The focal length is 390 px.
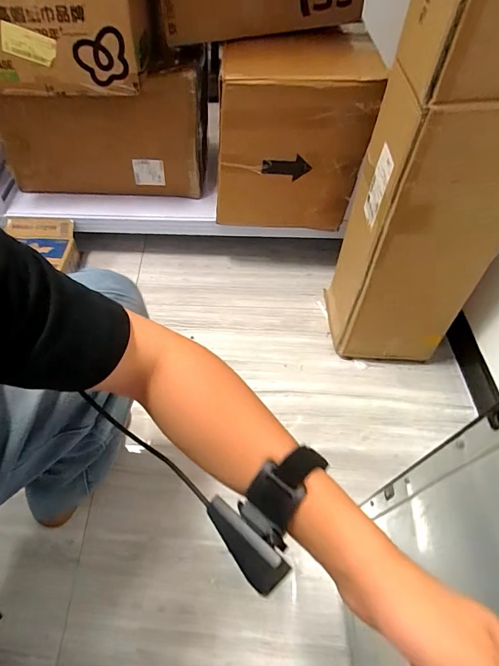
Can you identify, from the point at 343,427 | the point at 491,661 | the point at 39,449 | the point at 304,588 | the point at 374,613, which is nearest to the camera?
the point at 491,661

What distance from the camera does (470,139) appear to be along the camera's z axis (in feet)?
1.836

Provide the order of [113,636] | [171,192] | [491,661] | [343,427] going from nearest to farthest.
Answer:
[491,661] → [113,636] → [343,427] → [171,192]

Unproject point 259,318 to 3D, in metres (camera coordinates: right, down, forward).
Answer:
(0.019, -0.037, 0.996)

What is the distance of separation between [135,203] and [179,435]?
2.816ft

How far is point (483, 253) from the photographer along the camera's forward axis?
0.711 meters

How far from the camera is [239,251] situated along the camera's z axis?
112.5cm

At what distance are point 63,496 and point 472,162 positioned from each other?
2.682ft

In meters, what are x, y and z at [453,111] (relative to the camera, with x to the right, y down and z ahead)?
(0.252, -0.282, 0.530)

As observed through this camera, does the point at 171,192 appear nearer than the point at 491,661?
No

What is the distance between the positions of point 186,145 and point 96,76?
0.840 feet

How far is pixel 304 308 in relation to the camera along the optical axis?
102.2 centimetres

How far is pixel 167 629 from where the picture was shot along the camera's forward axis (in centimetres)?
60.7

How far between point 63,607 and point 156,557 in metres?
0.165

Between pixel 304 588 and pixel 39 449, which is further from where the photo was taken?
pixel 304 588

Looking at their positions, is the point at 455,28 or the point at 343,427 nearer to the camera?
the point at 455,28

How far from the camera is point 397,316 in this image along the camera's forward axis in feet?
2.769

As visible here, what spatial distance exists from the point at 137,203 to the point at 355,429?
30.56 inches

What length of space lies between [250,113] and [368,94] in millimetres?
212

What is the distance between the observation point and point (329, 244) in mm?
1149

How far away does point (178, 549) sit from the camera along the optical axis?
68.0 cm

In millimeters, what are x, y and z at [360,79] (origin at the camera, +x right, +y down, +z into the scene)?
(191, -455, 722)

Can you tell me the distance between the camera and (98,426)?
487 mm
